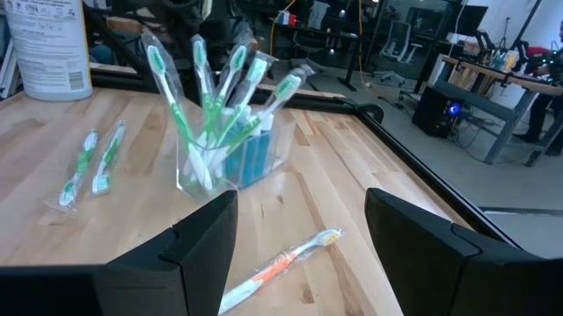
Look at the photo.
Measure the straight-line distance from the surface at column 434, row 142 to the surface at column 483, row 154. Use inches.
I'd say 19.5 inches.

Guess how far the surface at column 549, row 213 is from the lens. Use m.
2.165 meters.

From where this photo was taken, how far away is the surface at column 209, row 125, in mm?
The surface at column 209, row 125 sits about 297 millimeters away.

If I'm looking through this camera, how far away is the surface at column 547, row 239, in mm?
It's roughly 1865 millimeters from the lens.

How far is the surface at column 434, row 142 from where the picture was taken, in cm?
309.5 centimeters from the camera.

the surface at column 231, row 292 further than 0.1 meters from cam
yep

